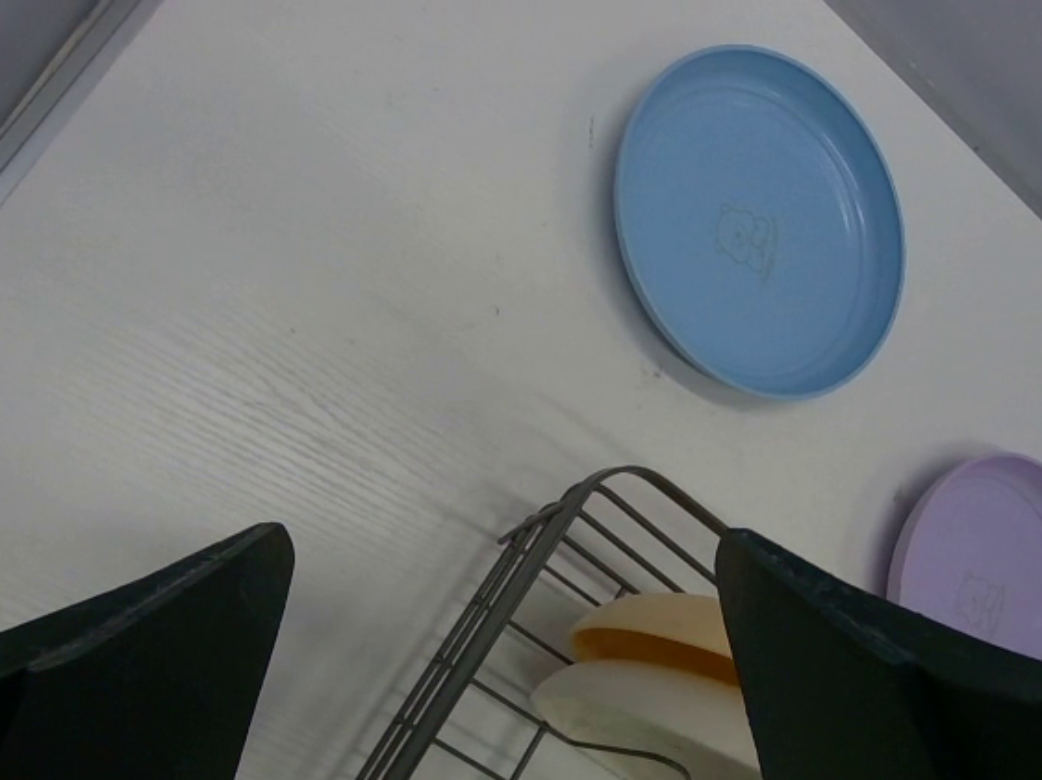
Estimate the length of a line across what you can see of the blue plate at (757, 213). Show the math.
True span ≈ 20.0 cm
Edges: (709, 49), (808, 396)
Span in pixels = √((808 - 709)² + (396 - 49)²) = 361 px
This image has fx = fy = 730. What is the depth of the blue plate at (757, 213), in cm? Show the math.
Distance = focal length × true span / span in pixels = 730 × 20.0 / 361 = 40.4 cm
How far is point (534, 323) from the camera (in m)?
0.367
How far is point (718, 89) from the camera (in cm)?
41.2
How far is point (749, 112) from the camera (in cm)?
42.2
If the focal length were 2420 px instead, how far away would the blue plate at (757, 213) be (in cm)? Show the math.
Distance = focal length × true span / span in pixels = 2420 × 20.0 / 361 = 134.1 cm
